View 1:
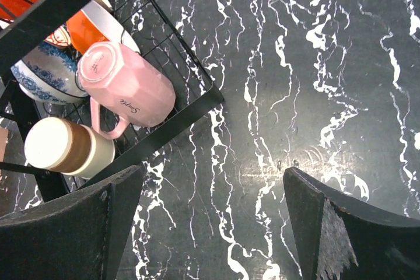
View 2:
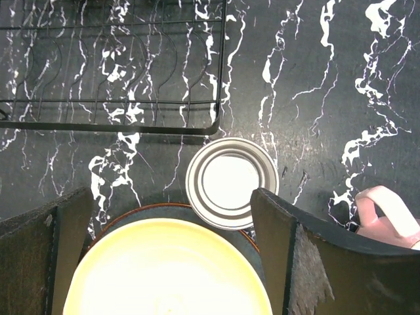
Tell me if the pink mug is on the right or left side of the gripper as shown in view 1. left
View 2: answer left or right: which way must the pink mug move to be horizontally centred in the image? left
